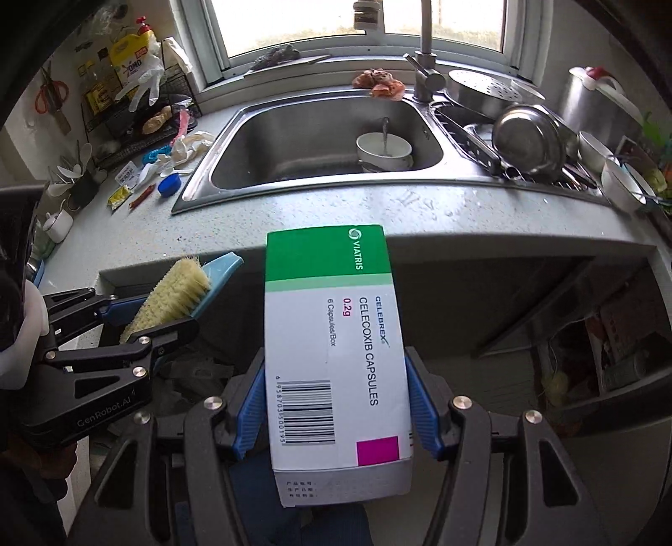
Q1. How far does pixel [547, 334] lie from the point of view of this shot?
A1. About 750 millimetres.

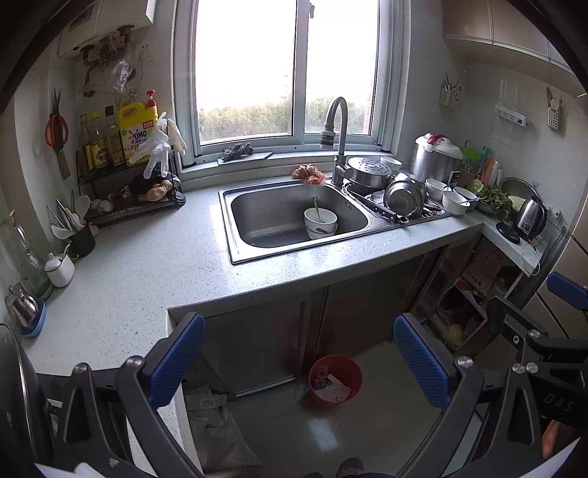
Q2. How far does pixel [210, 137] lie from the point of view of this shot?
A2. About 802 millimetres.

